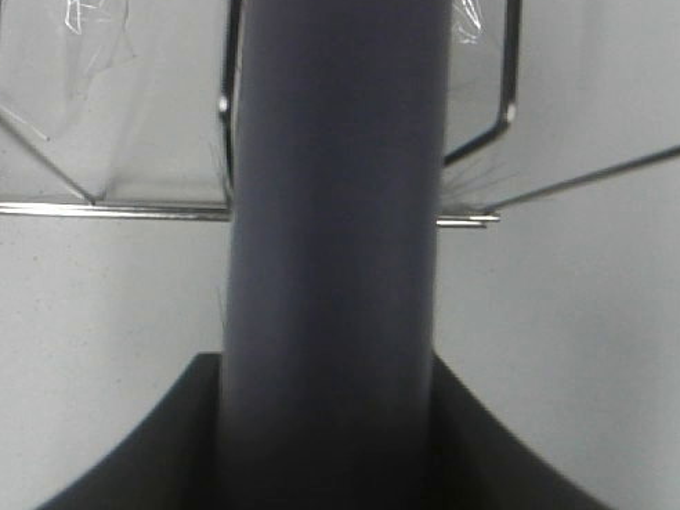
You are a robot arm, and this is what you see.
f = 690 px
distance camera the point at x=85, y=114
Answer in a sentence.
The depth is 8 in.

What's the distance to the point at x=155, y=39 from the camera position? Answer in a sentence.
I'd estimate 8 in.

which one is more distant the point at x=256, y=82 or the point at x=86, y=329
Tell me briefly.
The point at x=86, y=329, I'd say.

Where along the depth axis is the point at x=592, y=62, counting from the camera? Answer in a sentence.
The point at x=592, y=62 sits about 9 in away.

Can you measure the point at x=548, y=107 to the point at x=454, y=299? Answer in a sentence.
The distance is about 3 in.

depth of the point at x=548, y=107
Tell me briefly.
About 9 in from the camera.

How far into the scene is the point at x=454, y=299, counting from the camera? Answer in a sentence.
I'd say 9 in.

